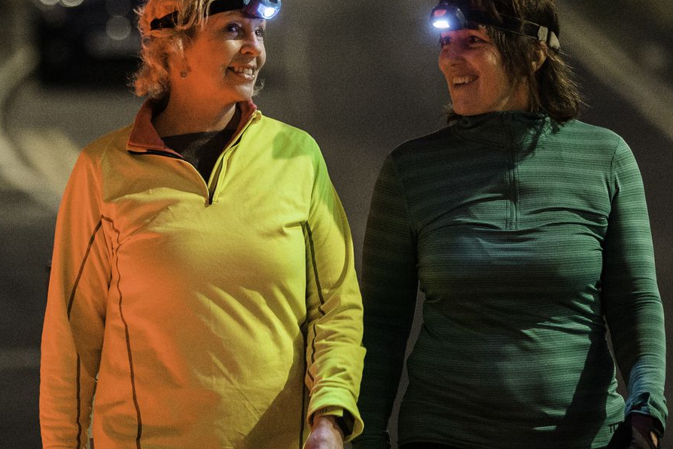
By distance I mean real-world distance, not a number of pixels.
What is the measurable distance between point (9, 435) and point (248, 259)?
13.0 metres

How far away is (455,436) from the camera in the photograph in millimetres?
8975

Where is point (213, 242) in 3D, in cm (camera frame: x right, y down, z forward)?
(-22, 3, 885)

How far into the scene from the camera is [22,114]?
4961 cm

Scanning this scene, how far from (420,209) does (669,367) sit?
1447cm

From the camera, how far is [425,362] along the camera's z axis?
911 centimetres

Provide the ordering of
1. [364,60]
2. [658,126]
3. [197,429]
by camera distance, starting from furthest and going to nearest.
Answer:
[364,60], [658,126], [197,429]

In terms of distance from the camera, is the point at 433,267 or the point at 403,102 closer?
the point at 433,267

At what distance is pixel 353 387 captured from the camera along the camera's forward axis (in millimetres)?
8889

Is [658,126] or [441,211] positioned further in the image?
[658,126]

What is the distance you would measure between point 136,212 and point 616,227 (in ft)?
3.06

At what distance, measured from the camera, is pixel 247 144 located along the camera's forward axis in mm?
9034

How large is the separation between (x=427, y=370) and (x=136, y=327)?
57 cm

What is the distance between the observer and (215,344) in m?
8.85

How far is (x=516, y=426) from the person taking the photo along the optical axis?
8921 millimetres

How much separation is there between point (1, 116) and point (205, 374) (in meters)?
40.7

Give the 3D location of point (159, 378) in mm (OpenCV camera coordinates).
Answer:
(-321, 280, 8910)

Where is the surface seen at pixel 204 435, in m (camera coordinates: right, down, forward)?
(-0.24, 0.38, 8.84)

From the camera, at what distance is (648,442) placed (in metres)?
8.85

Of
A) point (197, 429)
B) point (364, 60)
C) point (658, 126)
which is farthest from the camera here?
point (364, 60)

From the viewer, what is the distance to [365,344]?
30.5ft

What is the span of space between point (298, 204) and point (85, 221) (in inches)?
16.0
